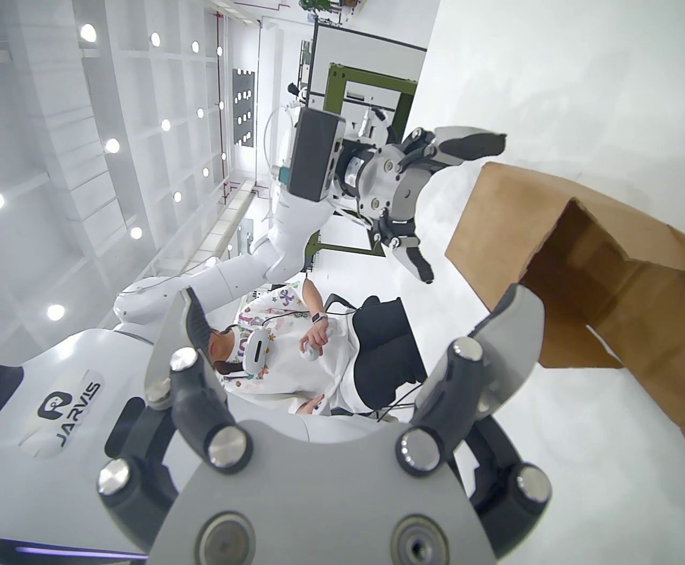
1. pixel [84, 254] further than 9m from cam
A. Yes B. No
B
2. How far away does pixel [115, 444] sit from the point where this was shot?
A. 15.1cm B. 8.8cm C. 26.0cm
C
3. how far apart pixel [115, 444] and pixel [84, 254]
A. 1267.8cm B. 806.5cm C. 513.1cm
C
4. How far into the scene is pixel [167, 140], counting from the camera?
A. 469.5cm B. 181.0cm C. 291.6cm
A
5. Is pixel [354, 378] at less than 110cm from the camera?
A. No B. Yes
B
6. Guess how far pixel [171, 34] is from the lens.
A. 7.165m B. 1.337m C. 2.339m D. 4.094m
D
